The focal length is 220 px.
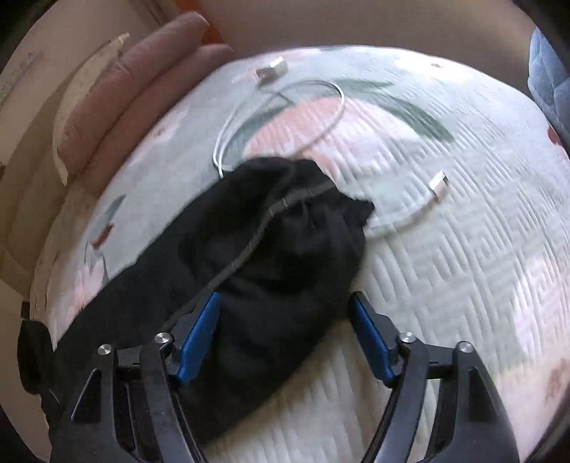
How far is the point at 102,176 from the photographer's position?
1.293 ft

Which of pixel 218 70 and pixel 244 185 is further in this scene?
pixel 218 70

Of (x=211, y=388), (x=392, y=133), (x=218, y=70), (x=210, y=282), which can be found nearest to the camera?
(x=211, y=388)

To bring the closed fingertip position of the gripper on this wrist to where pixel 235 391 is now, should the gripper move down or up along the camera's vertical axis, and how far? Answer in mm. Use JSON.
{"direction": "down", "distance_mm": 43}

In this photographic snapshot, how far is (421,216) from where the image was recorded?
115 millimetres

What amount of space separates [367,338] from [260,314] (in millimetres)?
51

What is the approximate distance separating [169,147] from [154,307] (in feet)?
0.923

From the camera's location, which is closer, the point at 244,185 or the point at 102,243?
the point at 244,185

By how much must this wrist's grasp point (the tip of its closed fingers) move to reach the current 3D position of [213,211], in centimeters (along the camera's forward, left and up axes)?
(0.1, 4.5, 5.2)

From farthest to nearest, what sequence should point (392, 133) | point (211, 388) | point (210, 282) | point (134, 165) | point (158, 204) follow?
point (134, 165) → point (158, 204) → point (392, 133) → point (210, 282) → point (211, 388)

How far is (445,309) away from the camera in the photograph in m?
0.088

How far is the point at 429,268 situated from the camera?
10.1 cm

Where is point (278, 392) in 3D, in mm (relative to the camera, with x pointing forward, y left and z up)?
(103, 4, -89)

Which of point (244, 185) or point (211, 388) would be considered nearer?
point (211, 388)

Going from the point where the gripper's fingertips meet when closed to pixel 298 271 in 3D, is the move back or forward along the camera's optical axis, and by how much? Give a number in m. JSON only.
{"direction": "back", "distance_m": 0.027}

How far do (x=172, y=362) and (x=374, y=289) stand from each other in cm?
10.2

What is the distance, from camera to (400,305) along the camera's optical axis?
10.0 centimetres

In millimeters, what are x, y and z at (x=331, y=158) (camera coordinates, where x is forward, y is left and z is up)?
(160, -36, 61)

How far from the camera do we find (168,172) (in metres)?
0.258

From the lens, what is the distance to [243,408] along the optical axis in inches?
3.56

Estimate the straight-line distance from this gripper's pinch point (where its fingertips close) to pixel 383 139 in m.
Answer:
0.143

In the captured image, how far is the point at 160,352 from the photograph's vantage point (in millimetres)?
61

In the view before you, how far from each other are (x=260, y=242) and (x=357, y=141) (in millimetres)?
118

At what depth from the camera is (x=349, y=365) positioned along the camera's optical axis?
9.7 centimetres

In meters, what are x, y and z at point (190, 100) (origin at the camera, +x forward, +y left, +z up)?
(0.386, 0.209, 0.303)

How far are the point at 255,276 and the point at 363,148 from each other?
0.127 meters

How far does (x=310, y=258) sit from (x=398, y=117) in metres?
0.160
